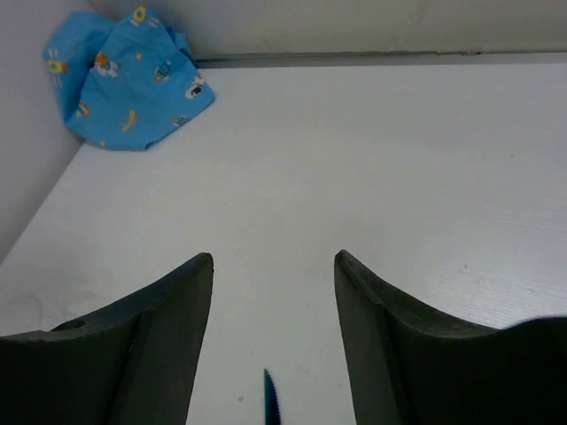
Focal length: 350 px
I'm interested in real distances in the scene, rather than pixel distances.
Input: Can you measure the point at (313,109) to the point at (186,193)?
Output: About 230 mm
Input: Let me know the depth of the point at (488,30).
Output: About 464 mm
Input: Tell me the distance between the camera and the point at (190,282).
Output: About 115 mm
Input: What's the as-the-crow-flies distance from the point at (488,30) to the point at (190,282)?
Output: About 536 mm
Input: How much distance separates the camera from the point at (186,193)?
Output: About 532 mm
